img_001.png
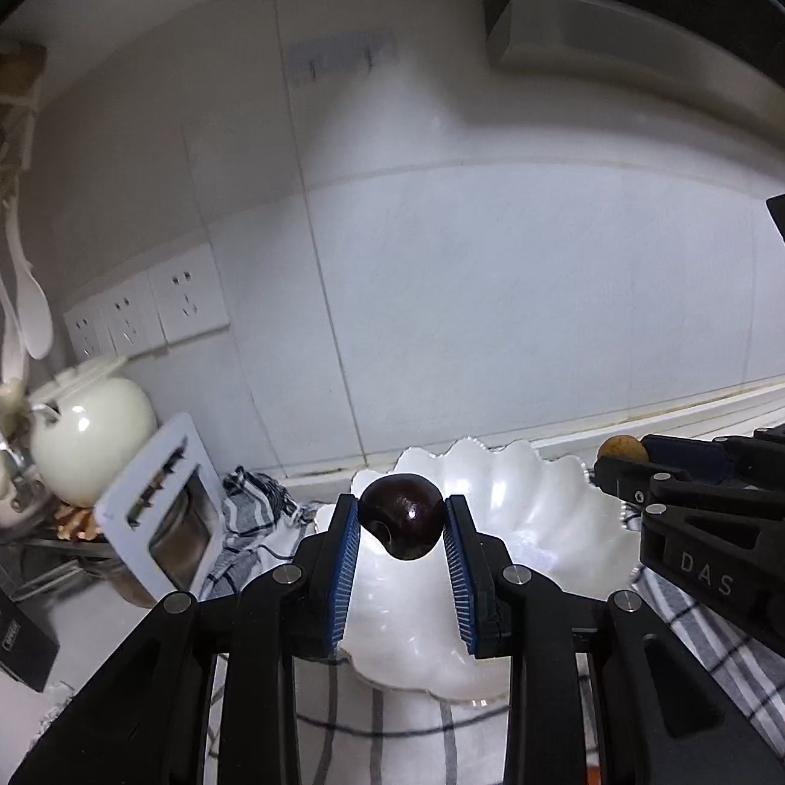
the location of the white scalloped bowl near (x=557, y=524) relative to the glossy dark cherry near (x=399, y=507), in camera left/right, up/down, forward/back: 15.5 cm to the right, 8.3 cm down and 22.0 cm forward
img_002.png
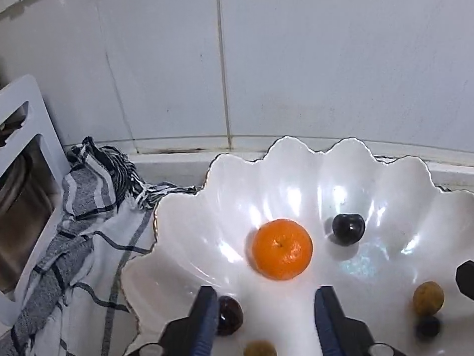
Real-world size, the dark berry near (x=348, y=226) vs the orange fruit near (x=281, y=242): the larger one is the orange fruit.
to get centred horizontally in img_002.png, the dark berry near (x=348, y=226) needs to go left.
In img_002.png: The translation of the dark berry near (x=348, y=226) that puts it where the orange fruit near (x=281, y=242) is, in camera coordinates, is 5.8 cm to the left, 1.0 cm down and 3.0 cm back.
